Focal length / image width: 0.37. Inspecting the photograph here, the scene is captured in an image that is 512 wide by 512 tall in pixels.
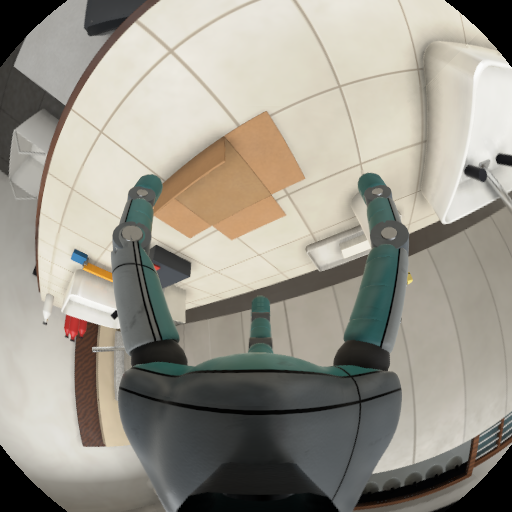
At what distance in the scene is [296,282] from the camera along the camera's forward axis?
145.7 centimetres

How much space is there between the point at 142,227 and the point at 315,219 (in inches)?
15.20

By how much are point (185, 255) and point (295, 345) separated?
488 millimetres

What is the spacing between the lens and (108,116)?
6.10 inches

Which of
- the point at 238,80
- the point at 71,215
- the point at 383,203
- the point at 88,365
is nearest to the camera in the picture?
the point at 383,203

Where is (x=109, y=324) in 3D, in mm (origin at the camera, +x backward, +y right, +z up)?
(-872, -889, -416)

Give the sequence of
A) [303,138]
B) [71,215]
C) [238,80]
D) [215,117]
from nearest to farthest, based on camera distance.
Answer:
[238,80]
[215,117]
[303,138]
[71,215]

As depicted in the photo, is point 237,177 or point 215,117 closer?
point 215,117

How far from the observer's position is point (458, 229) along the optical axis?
33.45 inches

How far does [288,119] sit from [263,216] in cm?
20.0

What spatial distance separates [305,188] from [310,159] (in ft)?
0.207

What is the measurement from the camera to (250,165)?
273 millimetres

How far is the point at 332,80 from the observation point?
0.157 meters

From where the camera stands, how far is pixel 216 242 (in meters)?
0.444

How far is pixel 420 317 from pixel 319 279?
36.71 inches

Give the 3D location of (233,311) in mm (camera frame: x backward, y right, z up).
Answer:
(-1656, -201, -496)

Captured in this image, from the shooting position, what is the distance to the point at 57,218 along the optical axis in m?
0.271

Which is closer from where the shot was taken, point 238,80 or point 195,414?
point 195,414

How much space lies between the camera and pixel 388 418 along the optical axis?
0.087 ft

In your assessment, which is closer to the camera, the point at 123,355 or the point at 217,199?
the point at 217,199

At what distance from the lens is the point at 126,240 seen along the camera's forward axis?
63 millimetres

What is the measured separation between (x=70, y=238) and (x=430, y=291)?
1093mm

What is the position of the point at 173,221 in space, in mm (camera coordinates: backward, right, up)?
(-359, -167, 70)
